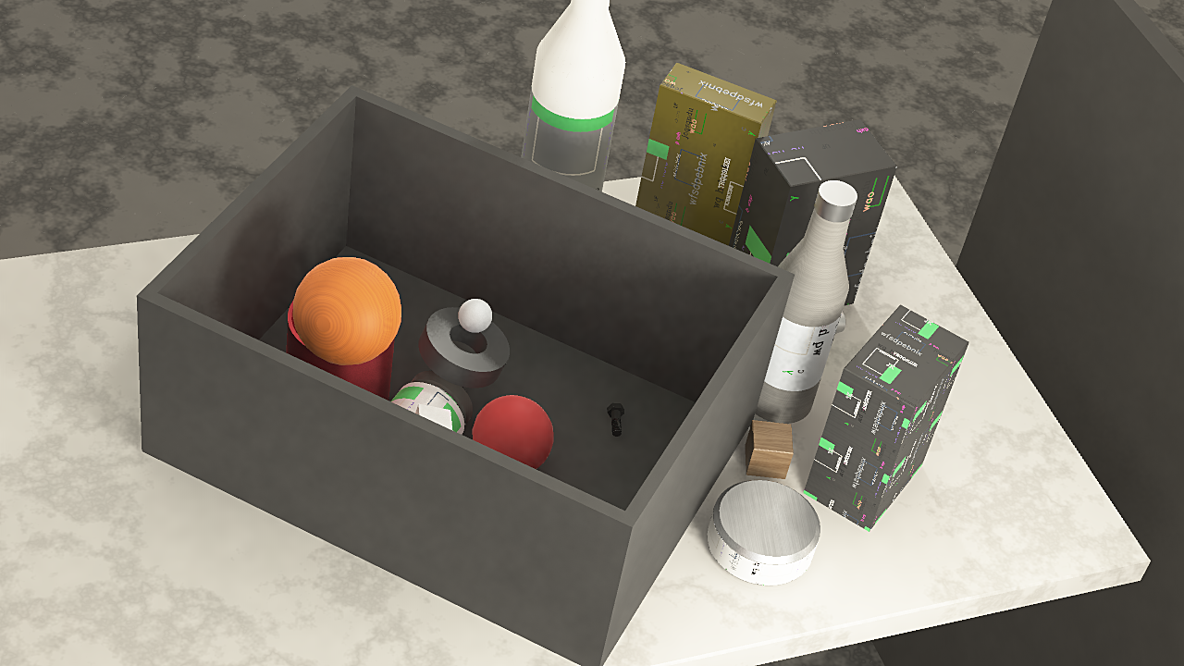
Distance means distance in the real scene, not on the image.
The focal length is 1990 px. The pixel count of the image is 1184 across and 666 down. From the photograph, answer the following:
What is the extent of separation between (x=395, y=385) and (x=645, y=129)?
1571 millimetres

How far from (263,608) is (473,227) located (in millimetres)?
379

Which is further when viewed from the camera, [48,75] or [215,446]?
[48,75]

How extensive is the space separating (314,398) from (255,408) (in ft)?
0.203

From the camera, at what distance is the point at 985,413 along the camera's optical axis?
1.713 metres

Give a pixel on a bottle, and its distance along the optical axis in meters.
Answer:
(809, 308), 1.576 meters

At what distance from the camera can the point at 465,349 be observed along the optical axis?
1.678 meters

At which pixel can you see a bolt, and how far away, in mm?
(615,417), 1632 mm

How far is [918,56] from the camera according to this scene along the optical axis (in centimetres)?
338.6

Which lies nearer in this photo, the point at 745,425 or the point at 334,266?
the point at 334,266

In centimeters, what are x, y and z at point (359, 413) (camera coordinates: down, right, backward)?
(5.6, -16.4, -140.3)

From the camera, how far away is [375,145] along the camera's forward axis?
1.655 metres

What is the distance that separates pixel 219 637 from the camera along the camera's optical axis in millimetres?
1442

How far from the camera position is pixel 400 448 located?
1.406 m

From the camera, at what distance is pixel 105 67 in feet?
10.079

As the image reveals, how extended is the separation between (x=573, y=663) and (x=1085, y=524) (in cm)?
46.0

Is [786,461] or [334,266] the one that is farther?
[786,461]

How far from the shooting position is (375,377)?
61.49 inches

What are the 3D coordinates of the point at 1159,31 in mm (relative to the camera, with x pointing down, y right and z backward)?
(-271, 511, -1791)
